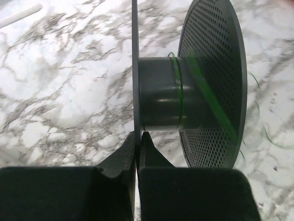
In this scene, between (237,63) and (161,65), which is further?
(161,65)

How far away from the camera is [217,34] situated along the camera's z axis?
0.143 meters

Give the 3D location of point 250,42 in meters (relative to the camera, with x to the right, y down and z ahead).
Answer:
(0.215, -0.148, 0.378)

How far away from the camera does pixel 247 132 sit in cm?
37.3

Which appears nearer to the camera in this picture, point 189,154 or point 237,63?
point 237,63

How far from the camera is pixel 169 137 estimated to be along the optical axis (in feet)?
1.194

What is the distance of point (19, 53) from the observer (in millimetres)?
353

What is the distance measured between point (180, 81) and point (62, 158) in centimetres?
29.6

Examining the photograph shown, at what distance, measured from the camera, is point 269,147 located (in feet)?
1.227

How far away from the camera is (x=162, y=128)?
0.589ft

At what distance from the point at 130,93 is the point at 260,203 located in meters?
0.352

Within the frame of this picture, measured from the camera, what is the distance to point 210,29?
6.08 inches

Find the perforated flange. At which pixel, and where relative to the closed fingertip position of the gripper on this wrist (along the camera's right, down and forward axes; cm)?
(215,69), offset (6.3, -5.5, 0.0)

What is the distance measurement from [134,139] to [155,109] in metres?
0.052

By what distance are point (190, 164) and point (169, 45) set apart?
25.8 centimetres

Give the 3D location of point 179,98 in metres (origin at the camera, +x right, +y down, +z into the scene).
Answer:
(0.028, -0.013, 0.166)

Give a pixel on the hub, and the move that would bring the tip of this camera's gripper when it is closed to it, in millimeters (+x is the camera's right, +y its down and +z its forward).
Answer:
[158,92], offset (16, -37, 15)

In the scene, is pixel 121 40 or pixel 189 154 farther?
pixel 121 40

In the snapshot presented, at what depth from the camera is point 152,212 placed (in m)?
0.029
